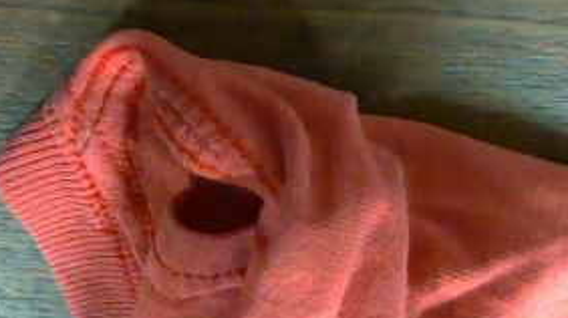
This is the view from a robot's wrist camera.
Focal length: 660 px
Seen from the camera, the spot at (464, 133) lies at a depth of 12.4 cm.
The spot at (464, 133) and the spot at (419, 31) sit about 2.2 cm from each other.
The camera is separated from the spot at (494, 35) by 11.6 cm.
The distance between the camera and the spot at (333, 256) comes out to 9.7 cm.
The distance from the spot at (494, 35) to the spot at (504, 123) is 1.8 cm.
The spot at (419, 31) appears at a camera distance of 11.6 cm.
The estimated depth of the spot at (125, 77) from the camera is 11.2 cm.
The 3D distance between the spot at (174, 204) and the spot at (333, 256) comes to 3.1 cm.
